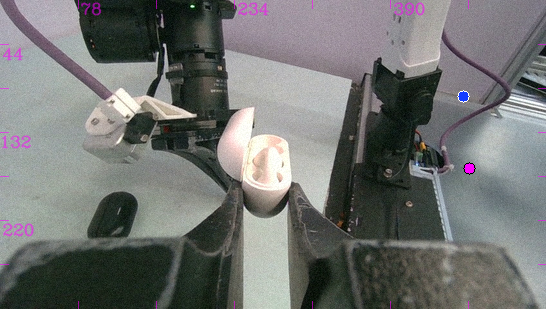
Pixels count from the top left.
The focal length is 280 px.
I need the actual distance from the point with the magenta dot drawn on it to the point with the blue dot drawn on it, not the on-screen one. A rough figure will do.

around 31 cm

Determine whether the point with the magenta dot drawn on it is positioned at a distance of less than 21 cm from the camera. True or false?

false

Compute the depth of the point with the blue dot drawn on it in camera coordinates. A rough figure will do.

around 68 cm

